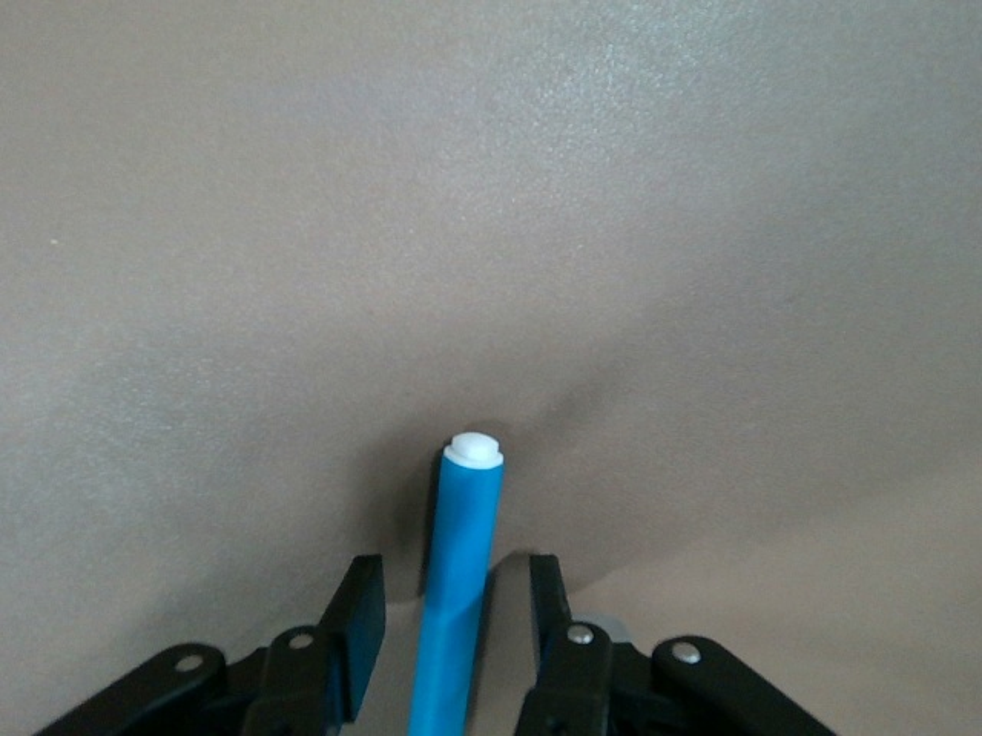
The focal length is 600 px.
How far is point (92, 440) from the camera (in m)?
0.155
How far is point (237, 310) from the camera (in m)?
0.151
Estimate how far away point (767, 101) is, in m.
0.149
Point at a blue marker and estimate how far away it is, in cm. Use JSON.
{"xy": [471, 468], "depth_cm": 14.1}
